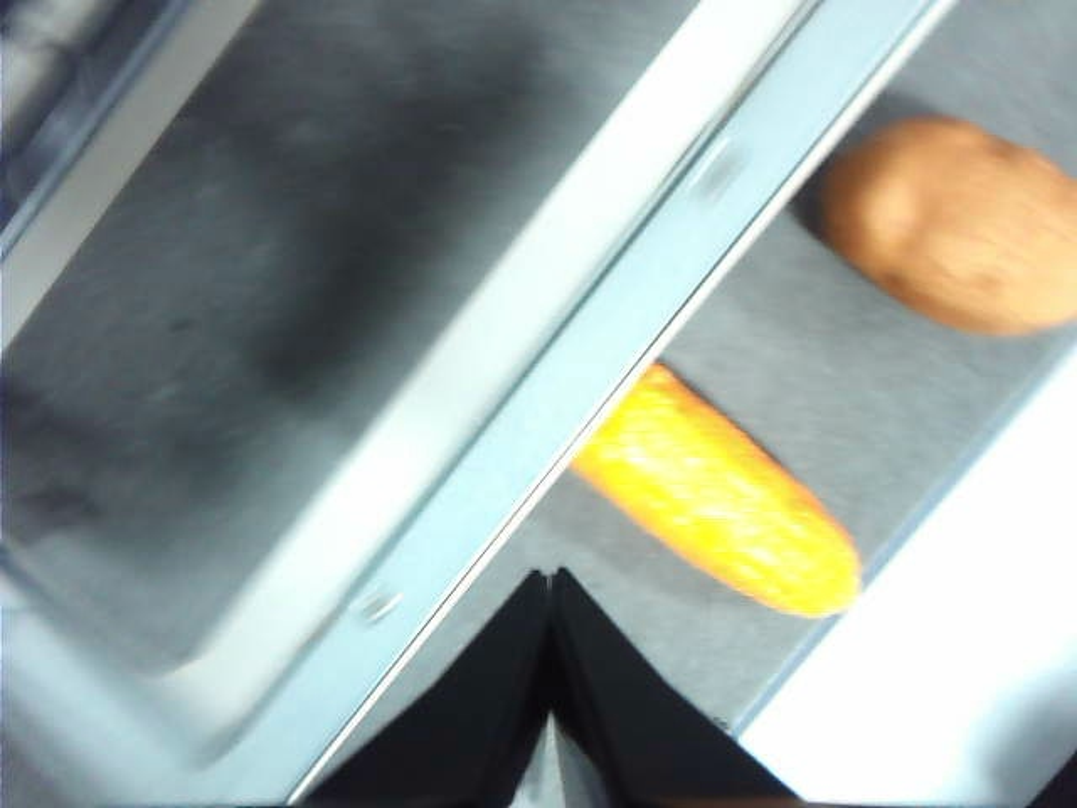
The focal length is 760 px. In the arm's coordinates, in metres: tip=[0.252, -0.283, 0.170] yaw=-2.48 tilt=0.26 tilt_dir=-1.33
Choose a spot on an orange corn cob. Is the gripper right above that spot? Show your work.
Orange corn cob: at (675, 463)
Where the gripper would land: (531, 508)
Gap right in the image ≈ 0.050 m
Gap up in the image ≈ -0.002 m
Image right, in the arm's axes = (cos(yaw), sin(yaw)) = (cos(-2.48), sin(-2.48)) = (-0.789, -0.614)
Image up, in the arm's axes = (-sin(yaw), cos(yaw)) = (0.614, -0.789)
Move = gap right × image right + gap up × image up = 0.050 × (-0.789, -0.614) + (-0.002) × (0.614, -0.789) = (-0.041, -0.029) m
New position = tip + move = (0.252, -0.283) + (-0.041, -0.029) = (0.211, -0.312) m
Distance to move = √((-0.041)² + (-0.029)²) = 0.050 m
Lined up (within 0.02 m)? 0.050 ≥ 0.02, so no
